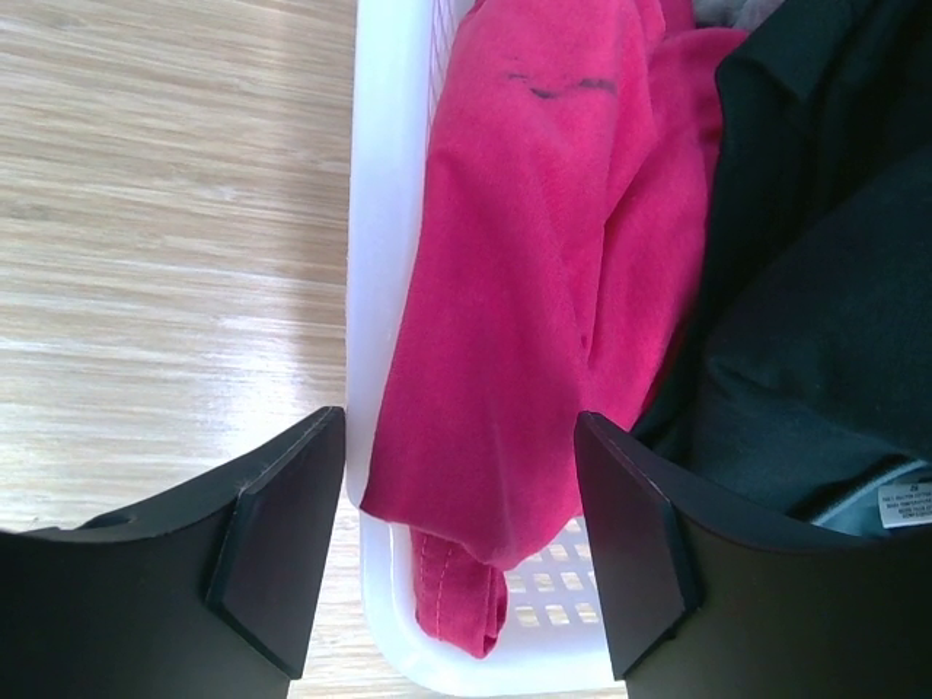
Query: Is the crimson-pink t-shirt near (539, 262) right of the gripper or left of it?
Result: Right
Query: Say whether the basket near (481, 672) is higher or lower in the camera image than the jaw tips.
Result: Lower
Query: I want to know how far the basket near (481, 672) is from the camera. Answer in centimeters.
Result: 16.5 cm
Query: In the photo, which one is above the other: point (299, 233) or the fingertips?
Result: Point (299, 233)
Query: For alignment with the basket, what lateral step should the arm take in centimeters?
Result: Right: 0.7 cm
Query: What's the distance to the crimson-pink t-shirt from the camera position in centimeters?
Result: 14.3 cm
